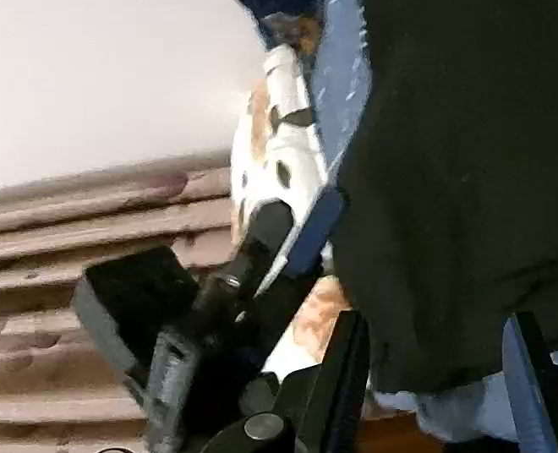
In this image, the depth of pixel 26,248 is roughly 51.0 inches.
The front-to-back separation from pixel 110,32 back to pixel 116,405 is 10.4 inches.
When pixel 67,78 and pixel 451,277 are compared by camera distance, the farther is pixel 67,78.
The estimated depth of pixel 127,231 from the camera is 50.9 inches.
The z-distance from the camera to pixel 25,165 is 51.2 inches.
